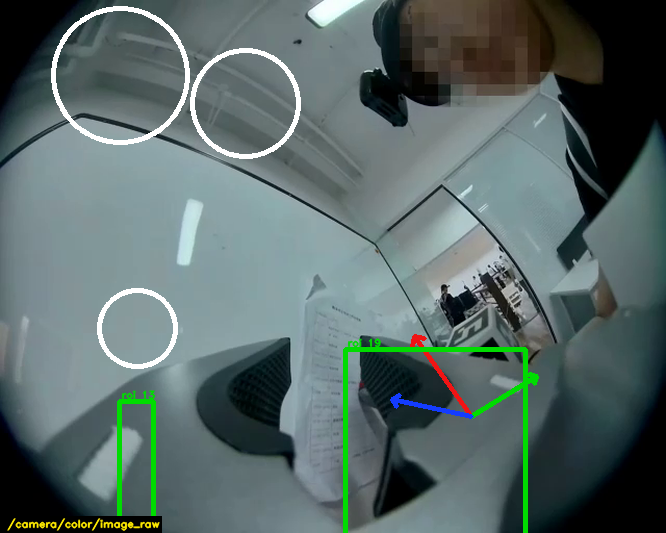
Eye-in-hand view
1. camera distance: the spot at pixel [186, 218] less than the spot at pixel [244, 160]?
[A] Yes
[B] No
[A] Yes
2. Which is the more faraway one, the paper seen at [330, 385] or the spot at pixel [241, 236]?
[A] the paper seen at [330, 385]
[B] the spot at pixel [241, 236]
[B] the spot at pixel [241, 236]
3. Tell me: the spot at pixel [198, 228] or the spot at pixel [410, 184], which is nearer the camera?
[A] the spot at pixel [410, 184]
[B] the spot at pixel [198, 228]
[B] the spot at pixel [198, 228]
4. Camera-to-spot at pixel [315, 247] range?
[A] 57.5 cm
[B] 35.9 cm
[B] 35.9 cm
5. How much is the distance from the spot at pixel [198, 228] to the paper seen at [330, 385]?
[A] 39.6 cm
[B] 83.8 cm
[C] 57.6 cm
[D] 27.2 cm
[D] 27.2 cm
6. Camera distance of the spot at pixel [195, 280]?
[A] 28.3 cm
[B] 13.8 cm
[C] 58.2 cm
[B] 13.8 cm
